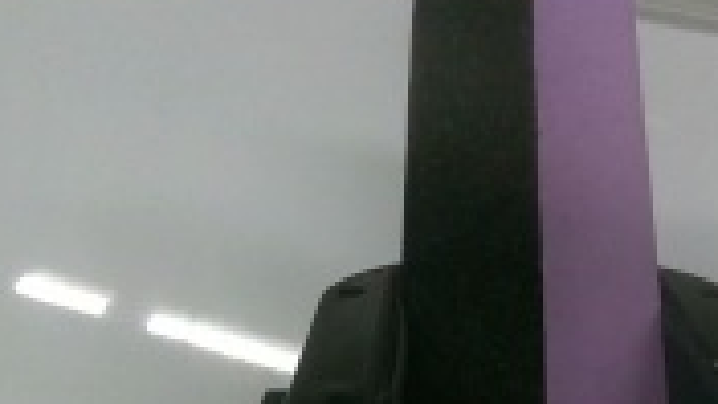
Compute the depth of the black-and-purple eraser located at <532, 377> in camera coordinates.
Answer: ~86 mm
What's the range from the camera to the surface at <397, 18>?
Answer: ~258 mm
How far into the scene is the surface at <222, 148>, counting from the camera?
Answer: ~236 mm
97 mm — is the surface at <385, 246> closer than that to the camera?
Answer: No
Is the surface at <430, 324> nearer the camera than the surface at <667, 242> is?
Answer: Yes
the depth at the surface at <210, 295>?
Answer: ~210 mm
